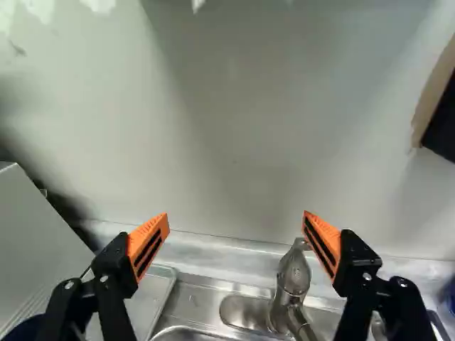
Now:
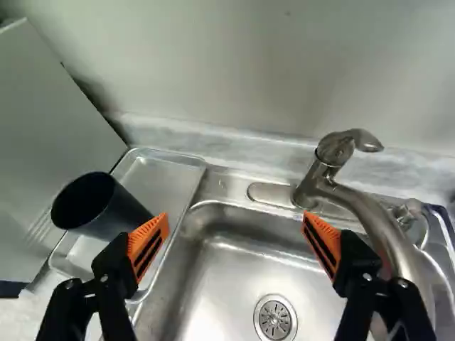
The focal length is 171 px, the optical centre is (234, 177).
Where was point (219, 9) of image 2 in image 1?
[182, 158]
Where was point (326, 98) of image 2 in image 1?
[283, 214]
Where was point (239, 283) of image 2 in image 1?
out of view
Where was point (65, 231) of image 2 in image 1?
out of view
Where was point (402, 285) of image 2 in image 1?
on the gripper
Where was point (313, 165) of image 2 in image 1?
[278, 290]
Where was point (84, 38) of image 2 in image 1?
[71, 167]
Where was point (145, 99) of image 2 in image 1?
[120, 211]
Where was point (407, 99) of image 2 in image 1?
[352, 215]
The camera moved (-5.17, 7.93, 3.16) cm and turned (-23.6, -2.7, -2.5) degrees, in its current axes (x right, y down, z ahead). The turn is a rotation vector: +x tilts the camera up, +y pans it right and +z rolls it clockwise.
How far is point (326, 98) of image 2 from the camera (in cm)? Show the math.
Match in image 1: (283, 214)
Lens distortion: small
With the camera's turn undone = (283, 214) rotated by (23.6, 2.7, 2.5) degrees = (292, 145)
Shift in y = 145 − 98 = 47 px
Pixels from centre = 145 − 177 = -32 px
Depth = (focal length × move down − pixels from centre × move ahead) ÷ shift = (171 × 7.93 − (-32) × 3.16) ÷ 47 = (1356.03 − (-101.12)) ÷ 47 = 1457.15 ÷ 47 = 31.0 cm
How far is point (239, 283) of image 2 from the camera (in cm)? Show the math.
Match in image 1: out of view, so can't triangulate
Depth ≈ 49.9 cm
